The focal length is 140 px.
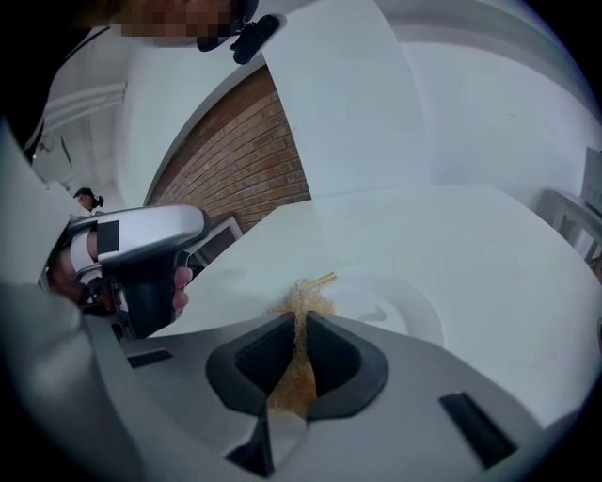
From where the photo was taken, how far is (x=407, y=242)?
0.612 feet

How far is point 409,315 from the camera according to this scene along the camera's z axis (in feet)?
0.341

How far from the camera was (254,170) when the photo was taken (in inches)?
28.91

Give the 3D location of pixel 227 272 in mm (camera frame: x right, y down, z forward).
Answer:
(-151, 62, 267)

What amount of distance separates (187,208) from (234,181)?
914mm

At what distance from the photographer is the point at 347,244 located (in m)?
0.230

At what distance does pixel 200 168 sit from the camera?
0.868m

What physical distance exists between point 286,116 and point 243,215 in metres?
0.737

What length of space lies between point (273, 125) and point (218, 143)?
40.5cm

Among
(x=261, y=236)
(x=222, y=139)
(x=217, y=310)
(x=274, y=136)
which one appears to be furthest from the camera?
(x=222, y=139)

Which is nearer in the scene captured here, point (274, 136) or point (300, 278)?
point (300, 278)

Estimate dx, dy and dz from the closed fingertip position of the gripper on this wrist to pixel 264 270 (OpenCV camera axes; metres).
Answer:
(-0.056, -0.004, 0.130)

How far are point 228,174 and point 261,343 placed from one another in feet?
3.292

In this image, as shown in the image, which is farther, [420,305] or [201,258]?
[201,258]

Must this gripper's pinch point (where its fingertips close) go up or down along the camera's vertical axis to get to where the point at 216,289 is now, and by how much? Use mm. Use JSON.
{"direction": "down", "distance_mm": 34}

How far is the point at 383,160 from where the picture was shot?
0.348m

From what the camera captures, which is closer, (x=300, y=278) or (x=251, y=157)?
(x=300, y=278)

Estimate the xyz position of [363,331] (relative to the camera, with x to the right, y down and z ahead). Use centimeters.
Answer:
(3.6, 5.2, 7.0)

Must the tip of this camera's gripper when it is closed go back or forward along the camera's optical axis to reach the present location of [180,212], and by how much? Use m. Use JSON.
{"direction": "back", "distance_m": 0.038}

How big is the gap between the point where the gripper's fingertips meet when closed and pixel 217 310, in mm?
153

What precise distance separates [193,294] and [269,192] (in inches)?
26.53

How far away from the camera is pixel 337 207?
374 millimetres

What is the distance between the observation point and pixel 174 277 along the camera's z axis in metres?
0.085

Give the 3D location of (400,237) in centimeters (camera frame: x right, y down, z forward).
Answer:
(15.7, -0.7, 20.1)

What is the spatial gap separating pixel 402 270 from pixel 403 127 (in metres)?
0.396

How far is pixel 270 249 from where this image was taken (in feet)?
0.954

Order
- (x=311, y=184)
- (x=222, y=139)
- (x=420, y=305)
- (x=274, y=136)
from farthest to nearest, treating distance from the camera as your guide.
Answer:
(x=222, y=139)
(x=274, y=136)
(x=311, y=184)
(x=420, y=305)
